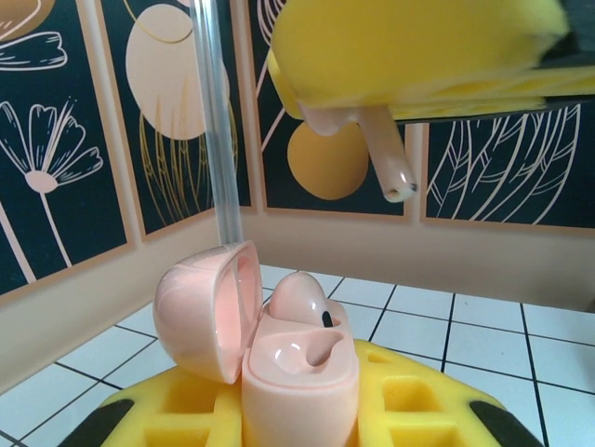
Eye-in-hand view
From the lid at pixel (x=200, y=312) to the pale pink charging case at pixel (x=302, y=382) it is 0.02 metres.
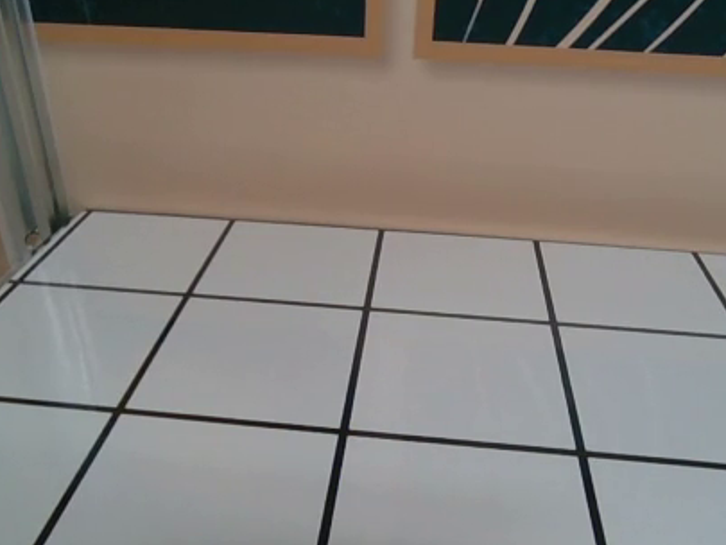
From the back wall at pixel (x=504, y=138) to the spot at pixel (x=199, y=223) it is 0.21 metres.
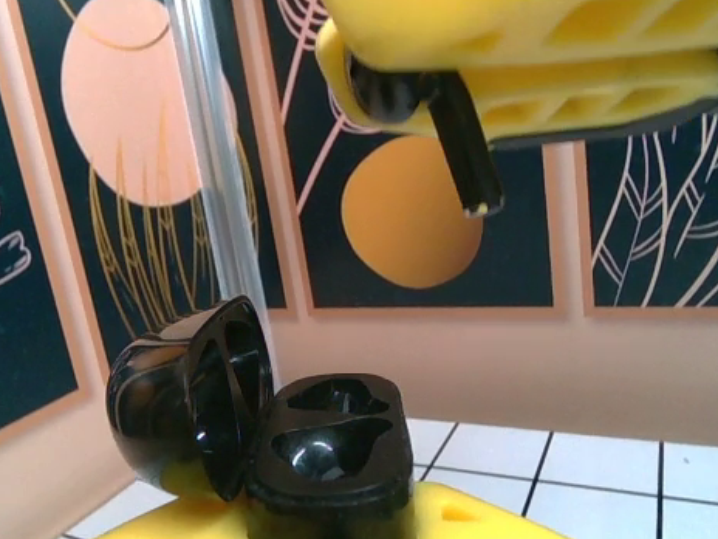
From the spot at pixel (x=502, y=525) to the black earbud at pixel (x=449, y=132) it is 0.05 metres.
